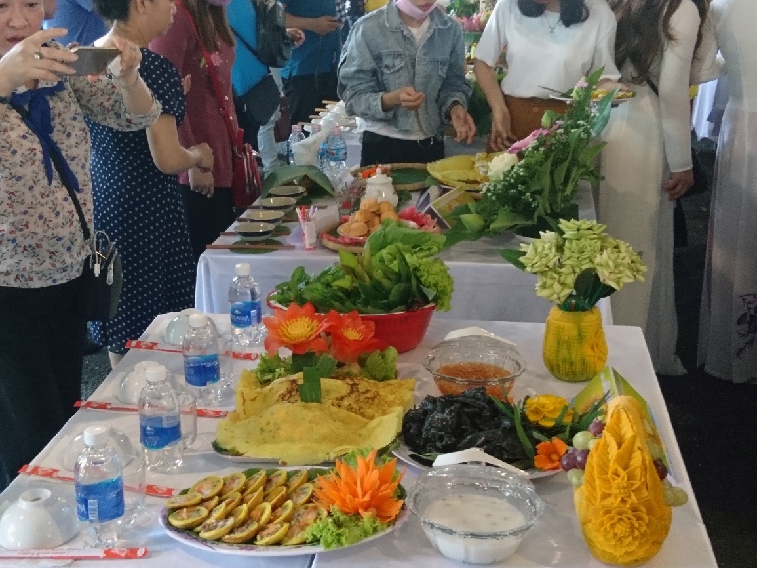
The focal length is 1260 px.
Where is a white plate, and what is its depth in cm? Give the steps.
Position in the image: (267, 548)
Edges: (170, 535), (404, 520)
Size in pixels = sqrt((404 - 170)**2 + (535 - 520)**2) = 234 px
Real size ~ 40.4 cm
Distance = focal length * real size / size in pixels = 1260 * 40.4 / 234 = 217.5 cm
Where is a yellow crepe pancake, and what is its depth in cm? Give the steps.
Position in the image: (307, 433)
Edges: (217, 437), (398, 429)
Size in pixels = sqrt((398 - 217)**2 + (437 - 429)**2) = 181 px
Real size ~ 35.0 cm
Distance = focal length * real size / size in pixels = 1260 * 35.0 / 181 = 243.6 cm
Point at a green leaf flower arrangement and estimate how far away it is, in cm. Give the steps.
Position in the image: (539, 172)
Edges: (445, 244), (614, 94)
Size in pixels = sqrt((614 - 445)**2 + (244 - 94)**2) = 226 px
Real size ~ 60.3 cm
Distance = focal length * real size / size in pixels = 1260 * 60.3 / 226 = 336.2 cm
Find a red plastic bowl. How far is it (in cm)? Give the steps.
Position in the image: (394, 325)
Edges: (266, 303), (427, 331)
Size in pixels = sqrt((427 - 266)**2 + (331 - 303)**2) = 163 px
Real size ~ 36.0 cm
Distance = focal length * real size / size in pixels = 1260 * 36.0 / 163 = 278.3 cm
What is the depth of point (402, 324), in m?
2.753
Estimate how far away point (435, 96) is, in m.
4.110
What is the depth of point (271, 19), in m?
4.802
